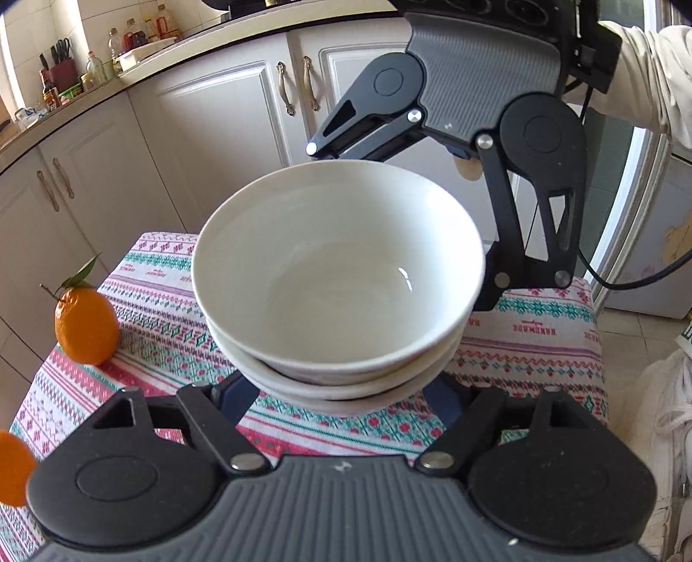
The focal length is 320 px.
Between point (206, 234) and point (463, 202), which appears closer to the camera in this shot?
point (206, 234)

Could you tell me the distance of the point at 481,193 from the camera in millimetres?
711

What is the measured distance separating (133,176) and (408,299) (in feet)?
3.587

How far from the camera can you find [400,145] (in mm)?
154

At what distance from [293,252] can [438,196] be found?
0.072m

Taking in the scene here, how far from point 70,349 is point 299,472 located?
310 millimetres

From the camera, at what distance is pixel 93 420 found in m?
0.063

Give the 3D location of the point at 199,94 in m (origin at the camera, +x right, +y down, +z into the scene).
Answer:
(-0.391, -0.537, 0.699)

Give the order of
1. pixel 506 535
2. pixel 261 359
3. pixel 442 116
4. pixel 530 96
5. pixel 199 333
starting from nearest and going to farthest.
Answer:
pixel 506 535 < pixel 261 359 < pixel 530 96 < pixel 442 116 < pixel 199 333

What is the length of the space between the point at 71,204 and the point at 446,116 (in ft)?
3.302

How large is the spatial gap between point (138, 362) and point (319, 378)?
0.870ft

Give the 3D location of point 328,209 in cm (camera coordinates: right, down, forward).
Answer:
(-0.7, -3.9, 15.2)

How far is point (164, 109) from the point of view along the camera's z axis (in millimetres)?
759

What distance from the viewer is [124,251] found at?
89.8cm

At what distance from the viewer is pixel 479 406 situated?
0.276 feet

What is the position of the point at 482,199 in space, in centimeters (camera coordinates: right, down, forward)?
(34.4, -22.5, 72.2)

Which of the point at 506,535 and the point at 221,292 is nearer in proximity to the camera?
the point at 506,535

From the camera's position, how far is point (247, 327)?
0.122 meters

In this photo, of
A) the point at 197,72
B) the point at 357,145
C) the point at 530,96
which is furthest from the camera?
the point at 197,72

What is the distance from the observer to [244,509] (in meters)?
0.043

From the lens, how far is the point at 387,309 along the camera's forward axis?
0.146 metres

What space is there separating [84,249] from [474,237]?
1.049 metres

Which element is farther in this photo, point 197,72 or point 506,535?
point 197,72
